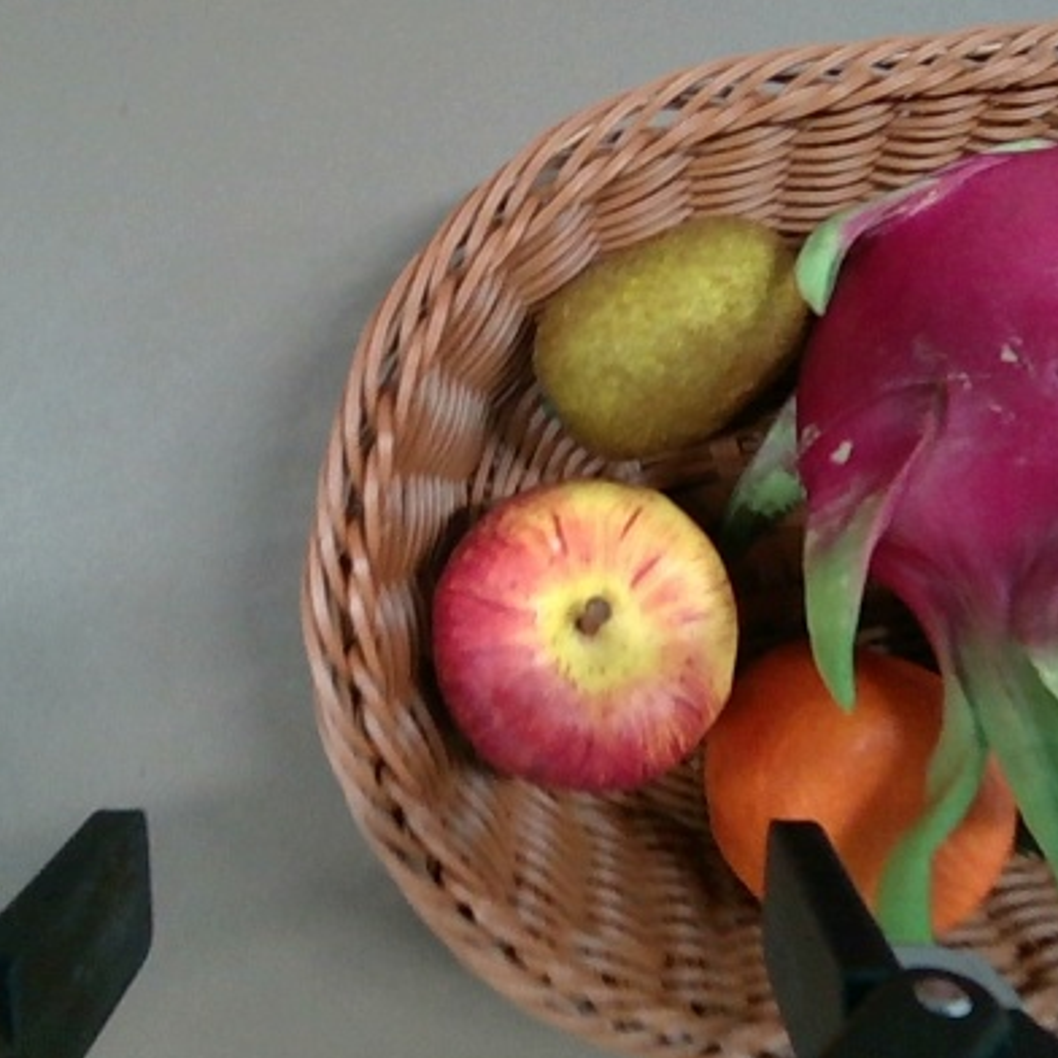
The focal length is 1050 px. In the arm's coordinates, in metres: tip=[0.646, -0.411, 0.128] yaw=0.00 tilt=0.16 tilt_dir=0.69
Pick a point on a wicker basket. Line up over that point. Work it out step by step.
Wicker basket: pixel (597, 905)
Spot straight below the gripper: (438, 761)
Offset right in the picture: about 0.039 m
Offset up in the picture: about -0.040 m
Picture right, in the arm's axes = (cos(yaw), sin(yaw)) = (cos(0.00), sin(0.00)) = (1.000, 0.000)
Picture up, in the arm's axes = (-sin(yaw), cos(yaw)) = (0.000, 1.000)
Move = offset right * picture right + offset up * picture up = 0.039 * (1.000, 0.000) + (-0.040) * (0.000, 1.000) = (0.039, -0.040) m
New position = tip + move = (0.646, -0.411) + (0.039, -0.040) = (0.685, -0.451) m
Distance to move = sqrt(0.039^2 + (-0.040)^2) = 0.056 m
Lined up already (within 0.02 m)? 0.056 >= 0.02, so no
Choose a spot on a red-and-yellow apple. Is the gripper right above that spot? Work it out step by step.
Red-and-yellow apple: pixel (584, 608)
Spot straight below the gripper: (438, 761)
Offset right in the picture: about 0.031 m
Offset up in the picture: about 0.036 m
Picture right, in the arm's axes = (cos(yaw), sin(yaw)) = (cos(0.00), sin(0.00)) = (1.000, 0.000)
Picture up, in the arm's axes = (-sin(yaw), cos(yaw)) = (0.000, 1.000)
Move = offset right * picture right + offset up * picture up = 0.031 * (1.000, 0.000) + 0.036 * (0.000, 1.000) = (0.031, 0.036) m
New position = tip + move = (0.646, -0.411) + (0.031, 0.036) = (0.677, -0.375) m
Distance to move = sqrt(0.031^2 + 0.036^2) = 0.048 m
Lined up (within 0.02 m)? 0.048 >= 0.02, so no
